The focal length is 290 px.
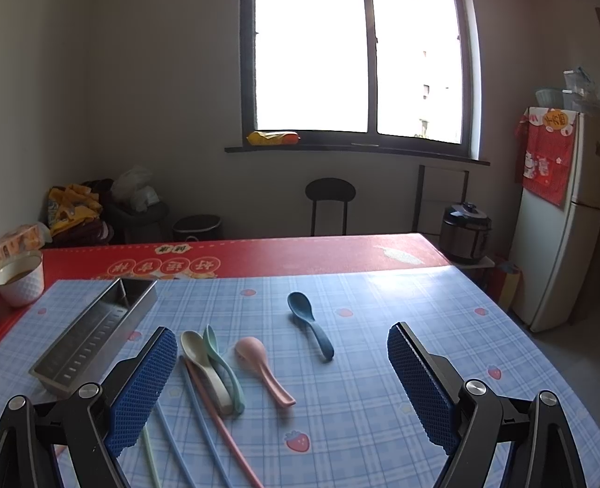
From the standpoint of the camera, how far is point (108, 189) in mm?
1126

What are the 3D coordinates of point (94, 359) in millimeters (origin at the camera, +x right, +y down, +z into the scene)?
(-270, 152, 289)

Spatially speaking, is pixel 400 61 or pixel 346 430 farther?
pixel 400 61

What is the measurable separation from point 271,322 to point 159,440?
0.843 feet

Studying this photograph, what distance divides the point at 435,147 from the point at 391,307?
1466 millimetres

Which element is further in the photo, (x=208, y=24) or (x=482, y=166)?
(x=482, y=166)

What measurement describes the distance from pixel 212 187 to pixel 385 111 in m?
1.055

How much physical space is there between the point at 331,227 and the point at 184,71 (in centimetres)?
111.0

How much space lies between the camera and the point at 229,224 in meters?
1.464

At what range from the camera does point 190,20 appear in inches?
41.51

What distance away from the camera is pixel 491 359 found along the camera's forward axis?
34.5cm

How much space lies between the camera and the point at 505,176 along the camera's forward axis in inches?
60.40

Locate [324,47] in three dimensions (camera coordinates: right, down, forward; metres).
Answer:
(0.152, -1.079, 1.317)

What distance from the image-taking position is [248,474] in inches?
8.36

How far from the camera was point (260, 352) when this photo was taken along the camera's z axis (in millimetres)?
362

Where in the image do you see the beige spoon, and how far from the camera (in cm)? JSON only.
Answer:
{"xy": [204, 367], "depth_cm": 32.8}

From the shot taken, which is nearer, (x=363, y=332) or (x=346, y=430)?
(x=346, y=430)

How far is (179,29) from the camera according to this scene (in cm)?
106.4
